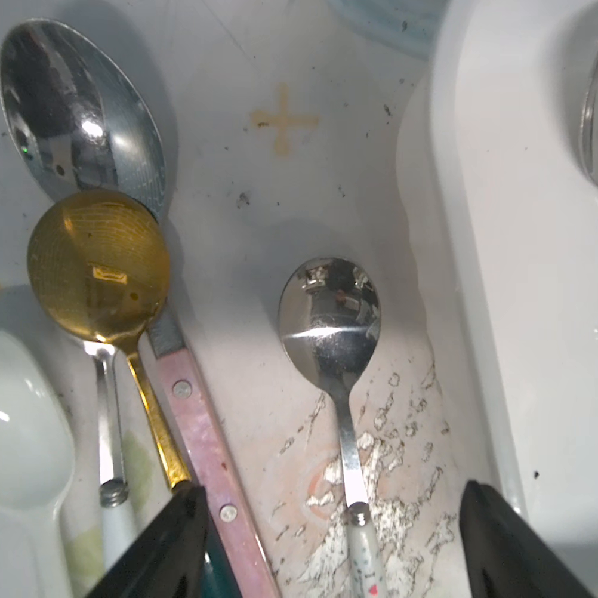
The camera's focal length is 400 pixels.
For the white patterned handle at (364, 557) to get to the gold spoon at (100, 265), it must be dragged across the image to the left.
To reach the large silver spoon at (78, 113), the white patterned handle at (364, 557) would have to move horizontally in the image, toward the left.
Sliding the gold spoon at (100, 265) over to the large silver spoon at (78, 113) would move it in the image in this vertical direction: up.
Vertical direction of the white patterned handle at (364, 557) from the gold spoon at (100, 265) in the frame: down
